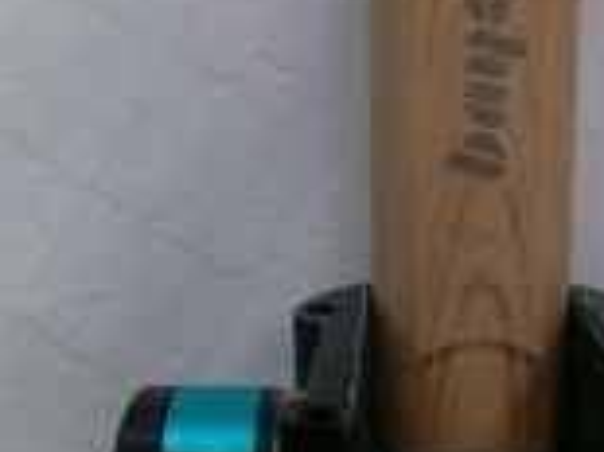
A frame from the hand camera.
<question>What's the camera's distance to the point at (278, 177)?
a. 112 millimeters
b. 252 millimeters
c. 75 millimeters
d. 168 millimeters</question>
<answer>a</answer>
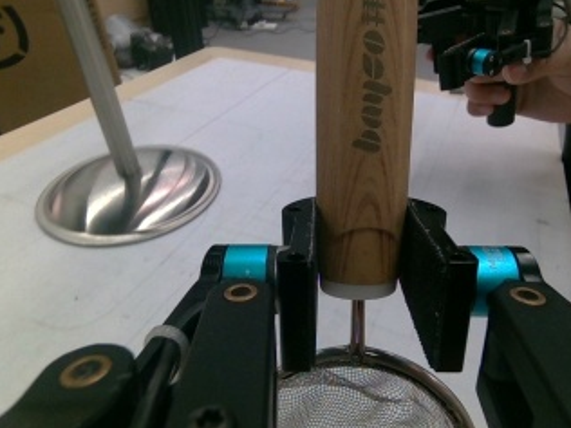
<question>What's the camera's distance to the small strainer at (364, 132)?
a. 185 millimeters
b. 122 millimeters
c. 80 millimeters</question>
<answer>c</answer>
